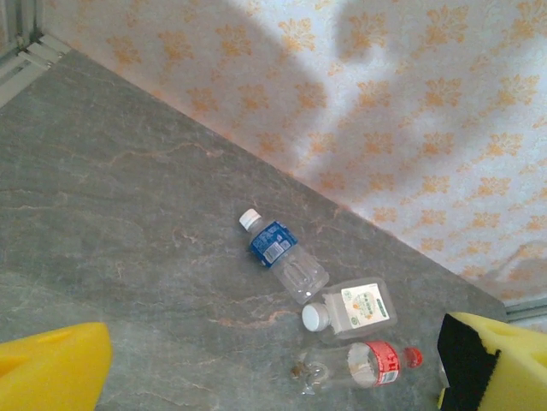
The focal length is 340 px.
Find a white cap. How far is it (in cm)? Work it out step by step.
Pixel: (316, 318)
Endpoints: (311, 303), (320, 331)
Apparent size = sqrt((320 - 311)^2 + (331 - 303)^2) = 29 px
Actual size: about 4.1 cm
Distance = focal length * actual size / apparent size = 340 * 4.1 / 29 = 48.1 cm
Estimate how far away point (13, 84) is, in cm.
46.1
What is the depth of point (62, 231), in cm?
40.5
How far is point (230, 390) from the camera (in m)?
0.421
